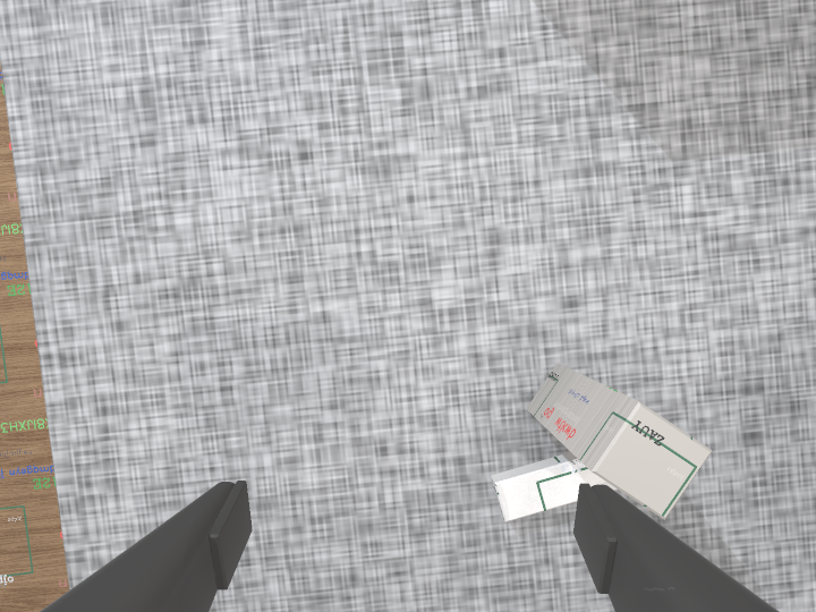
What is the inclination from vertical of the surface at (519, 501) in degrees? Roughly 90 deg
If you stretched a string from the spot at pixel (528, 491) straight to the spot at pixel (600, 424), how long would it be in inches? Roughly 2.8 in
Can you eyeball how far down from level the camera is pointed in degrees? Roughly 88 deg
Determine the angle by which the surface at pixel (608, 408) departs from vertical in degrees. Roughly 0 deg
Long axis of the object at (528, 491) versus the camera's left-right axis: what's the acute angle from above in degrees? Roughly 16 deg
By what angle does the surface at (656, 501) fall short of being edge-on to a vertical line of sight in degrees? Roughly 90 deg
